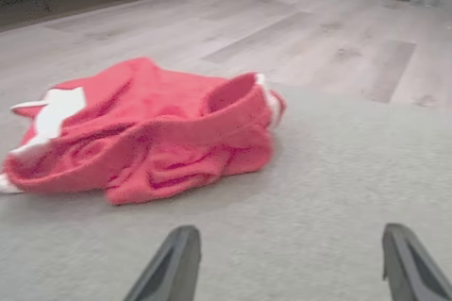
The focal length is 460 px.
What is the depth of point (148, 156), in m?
0.272
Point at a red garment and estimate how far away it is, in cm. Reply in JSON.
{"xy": [143, 131], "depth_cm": 26.7}
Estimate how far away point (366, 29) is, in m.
2.449
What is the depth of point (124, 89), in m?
0.357
